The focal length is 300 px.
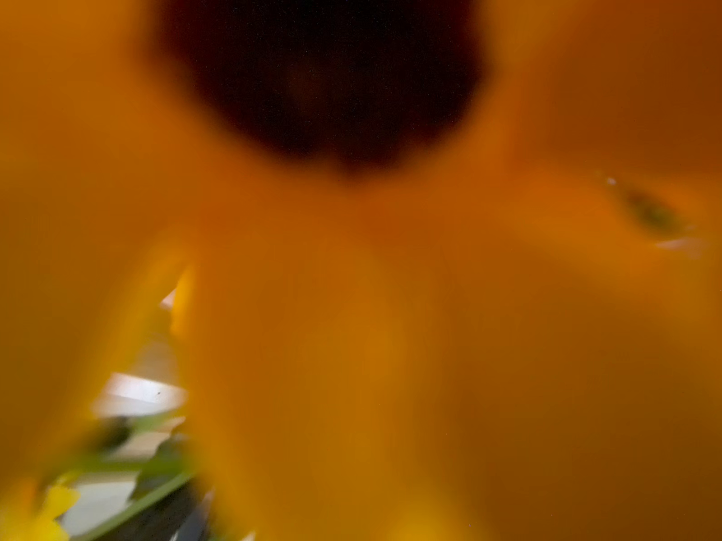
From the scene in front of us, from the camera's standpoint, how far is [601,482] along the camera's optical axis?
0.040 meters

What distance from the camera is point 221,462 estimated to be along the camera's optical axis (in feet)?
0.157

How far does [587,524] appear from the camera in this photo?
0.039 metres

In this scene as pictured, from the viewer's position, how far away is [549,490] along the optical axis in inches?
1.61

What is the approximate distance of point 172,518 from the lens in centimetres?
7.2

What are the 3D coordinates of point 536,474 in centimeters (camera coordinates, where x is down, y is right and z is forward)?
(2.7, 2.5, 4.2)

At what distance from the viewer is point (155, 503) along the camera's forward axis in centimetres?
7.0

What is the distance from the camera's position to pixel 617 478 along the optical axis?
3.9cm

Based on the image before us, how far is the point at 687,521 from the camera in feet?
0.123

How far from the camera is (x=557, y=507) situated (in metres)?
0.040
